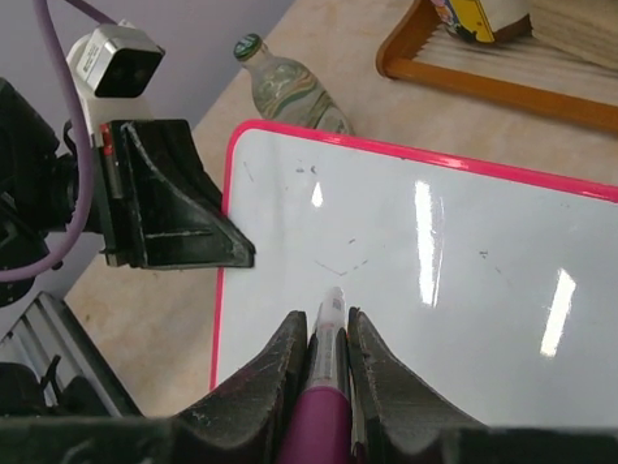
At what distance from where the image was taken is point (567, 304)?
7.93 inches

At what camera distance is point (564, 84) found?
44.9 cm

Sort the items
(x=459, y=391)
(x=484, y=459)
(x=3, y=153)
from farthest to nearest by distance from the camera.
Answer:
1. (x=3, y=153)
2. (x=459, y=391)
3. (x=484, y=459)

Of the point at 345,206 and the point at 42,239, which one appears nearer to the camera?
the point at 345,206

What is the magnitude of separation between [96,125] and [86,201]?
6.9 centimetres

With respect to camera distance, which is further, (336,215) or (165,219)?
(165,219)

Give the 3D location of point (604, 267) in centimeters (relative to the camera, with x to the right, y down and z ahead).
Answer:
(11.6, 1.4, 19.1)

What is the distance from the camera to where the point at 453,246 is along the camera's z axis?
0.783ft

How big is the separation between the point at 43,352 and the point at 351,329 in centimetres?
68.0

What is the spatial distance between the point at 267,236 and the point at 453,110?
0.919 feet

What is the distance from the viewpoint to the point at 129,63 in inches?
13.36

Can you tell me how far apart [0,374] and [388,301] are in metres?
0.388

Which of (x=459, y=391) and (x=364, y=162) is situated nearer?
(x=459, y=391)

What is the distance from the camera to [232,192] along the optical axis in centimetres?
34.6

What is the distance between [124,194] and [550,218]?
261 mm

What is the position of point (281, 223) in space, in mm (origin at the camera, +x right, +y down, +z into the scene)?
(-16, -5, 320)

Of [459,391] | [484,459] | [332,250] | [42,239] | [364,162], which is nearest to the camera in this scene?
[484,459]

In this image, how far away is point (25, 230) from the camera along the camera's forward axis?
14.76 inches

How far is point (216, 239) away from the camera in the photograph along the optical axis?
13.43 inches

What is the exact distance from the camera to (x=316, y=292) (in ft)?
1.000

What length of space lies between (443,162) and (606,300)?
9.3 centimetres

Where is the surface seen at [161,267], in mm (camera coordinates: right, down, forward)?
(-100, 25, 354)

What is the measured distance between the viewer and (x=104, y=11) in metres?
0.690
